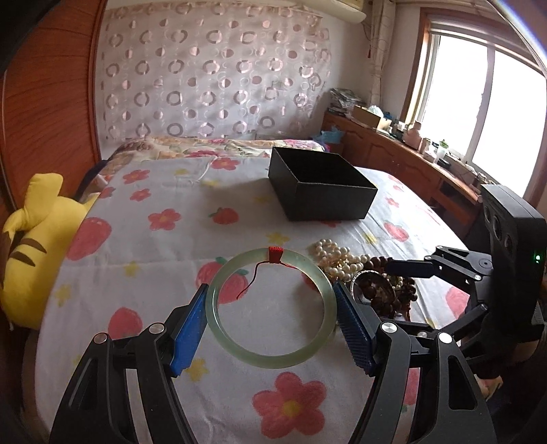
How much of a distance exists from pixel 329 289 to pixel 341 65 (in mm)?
2503

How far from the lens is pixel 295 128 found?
2.028 meters

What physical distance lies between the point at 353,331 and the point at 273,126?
220.4 centimetres

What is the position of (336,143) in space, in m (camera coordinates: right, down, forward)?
(0.607, -0.850, 1.813)

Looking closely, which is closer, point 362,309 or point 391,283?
point 362,309

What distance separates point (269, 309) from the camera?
17.1cm

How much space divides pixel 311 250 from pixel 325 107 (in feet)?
7.522

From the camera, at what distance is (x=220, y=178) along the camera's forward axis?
32.8 centimetres

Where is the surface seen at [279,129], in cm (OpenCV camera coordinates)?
(7.0, -106.9, 201.0)

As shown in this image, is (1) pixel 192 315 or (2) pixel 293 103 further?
(2) pixel 293 103

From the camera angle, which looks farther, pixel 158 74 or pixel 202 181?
pixel 158 74

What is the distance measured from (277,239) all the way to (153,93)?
78.80 inches

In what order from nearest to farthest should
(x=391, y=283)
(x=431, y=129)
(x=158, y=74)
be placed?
1. (x=391, y=283)
2. (x=158, y=74)
3. (x=431, y=129)

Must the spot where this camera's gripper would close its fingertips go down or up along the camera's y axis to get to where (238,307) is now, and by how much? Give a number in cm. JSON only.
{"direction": "down", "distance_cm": 2.9}

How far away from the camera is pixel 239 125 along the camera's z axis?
6.178ft

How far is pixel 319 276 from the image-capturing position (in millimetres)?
116

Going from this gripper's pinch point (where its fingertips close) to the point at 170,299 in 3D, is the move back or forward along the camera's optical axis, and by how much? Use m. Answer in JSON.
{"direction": "forward", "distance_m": 0.030}

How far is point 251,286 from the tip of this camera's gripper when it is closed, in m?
0.061

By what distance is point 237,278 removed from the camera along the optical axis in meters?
0.191

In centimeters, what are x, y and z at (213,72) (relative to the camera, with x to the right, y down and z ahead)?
(-53.6, -144.1, 142.8)

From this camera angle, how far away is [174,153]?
101.8 centimetres

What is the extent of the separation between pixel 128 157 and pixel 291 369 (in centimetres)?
118.3

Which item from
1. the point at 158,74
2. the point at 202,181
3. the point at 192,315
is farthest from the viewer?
the point at 158,74

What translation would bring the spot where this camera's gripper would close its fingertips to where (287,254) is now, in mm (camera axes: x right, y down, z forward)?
(9, -22, -5)

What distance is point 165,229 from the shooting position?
0.732 feet

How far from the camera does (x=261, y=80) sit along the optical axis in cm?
161.8

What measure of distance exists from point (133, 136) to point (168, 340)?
218.8 cm
